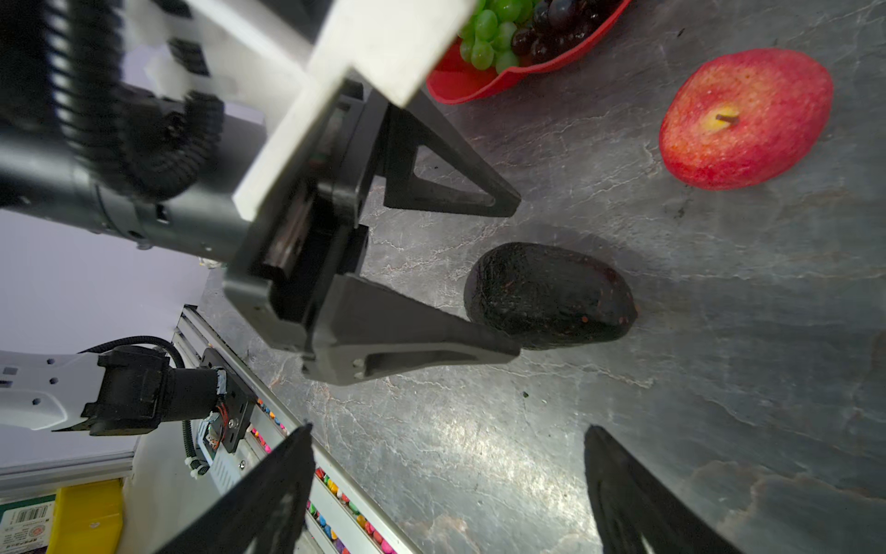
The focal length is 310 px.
> Turn the image a quarter turn counterclockwise. Which of the red apple or the blackish avocado would then be further left?
The red apple
> When adding a border on one side to centre the red apple, which side gets the border, right or left?
Right
> If the arm swaps the places of the red apple and the blackish avocado, which way does the blackish avocado travel in the image, right or left?
Right
